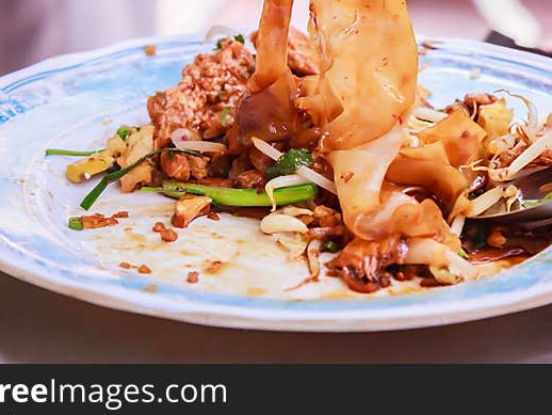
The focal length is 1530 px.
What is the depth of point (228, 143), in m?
0.544
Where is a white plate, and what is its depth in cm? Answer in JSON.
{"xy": [232, 251], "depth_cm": 47.8}
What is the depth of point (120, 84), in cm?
59.1
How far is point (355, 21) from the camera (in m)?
0.516
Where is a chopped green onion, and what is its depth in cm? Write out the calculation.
Pixel: (238, 193)
Endpoints: (140, 189), (314, 195)
Apparent size = √((314 - 140)² + (195 - 189)²) = 174 px
Actual size ≈ 5.8 cm
Depth = focal length × actual size / apparent size = 1530 × 5.8 / 174 = 51.0 cm
